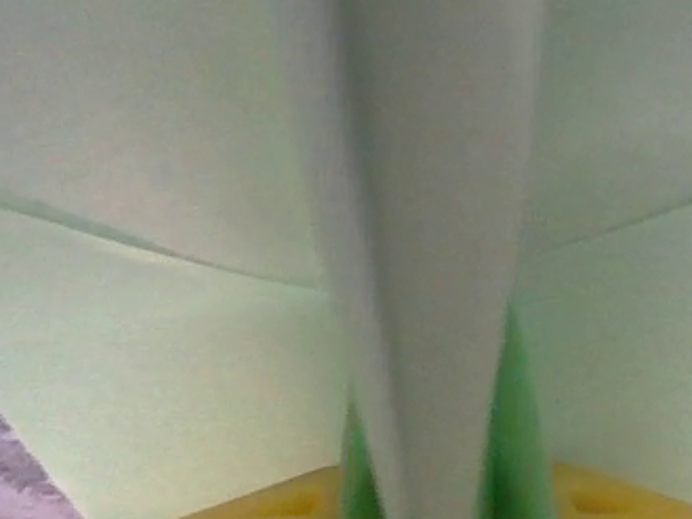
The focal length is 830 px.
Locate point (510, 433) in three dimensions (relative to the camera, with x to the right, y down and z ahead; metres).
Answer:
(0.016, 0.017, 0.082)

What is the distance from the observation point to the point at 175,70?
0.262 ft

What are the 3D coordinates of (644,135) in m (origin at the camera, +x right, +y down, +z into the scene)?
(0.029, -0.012, 0.077)

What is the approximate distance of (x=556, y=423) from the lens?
0.288 ft

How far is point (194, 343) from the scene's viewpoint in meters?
0.089

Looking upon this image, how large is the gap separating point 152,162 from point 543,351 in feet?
0.145

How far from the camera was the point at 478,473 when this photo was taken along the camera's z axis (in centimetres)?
8.1

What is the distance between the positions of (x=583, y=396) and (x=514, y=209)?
2.2 centimetres

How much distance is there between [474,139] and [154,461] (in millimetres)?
50

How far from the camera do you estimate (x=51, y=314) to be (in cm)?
9.0

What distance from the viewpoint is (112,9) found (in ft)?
0.258

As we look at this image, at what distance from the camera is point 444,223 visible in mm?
81

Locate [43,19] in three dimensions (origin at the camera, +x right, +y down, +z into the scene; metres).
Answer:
(-0.029, -0.023, 0.080)

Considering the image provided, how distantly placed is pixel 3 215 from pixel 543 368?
57 mm

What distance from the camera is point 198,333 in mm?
89

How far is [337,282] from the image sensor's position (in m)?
0.085

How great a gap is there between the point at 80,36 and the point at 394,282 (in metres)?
0.038

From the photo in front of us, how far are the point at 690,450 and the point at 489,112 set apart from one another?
43 millimetres
